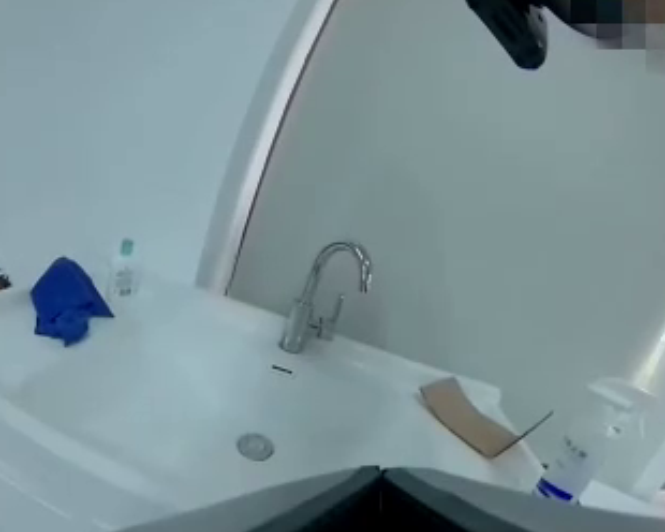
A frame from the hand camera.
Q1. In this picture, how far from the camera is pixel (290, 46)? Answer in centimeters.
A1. Pixel (290, 46) sits about 76.0 cm away.

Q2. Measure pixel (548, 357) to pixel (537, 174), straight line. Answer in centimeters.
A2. Looks like 58.5 cm.

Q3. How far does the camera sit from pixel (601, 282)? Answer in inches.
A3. Approximately 33.2 in.

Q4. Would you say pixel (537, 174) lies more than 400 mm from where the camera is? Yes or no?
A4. Yes

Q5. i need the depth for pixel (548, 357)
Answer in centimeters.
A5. 88.5 cm or so.

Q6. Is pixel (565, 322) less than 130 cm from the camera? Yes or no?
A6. Yes

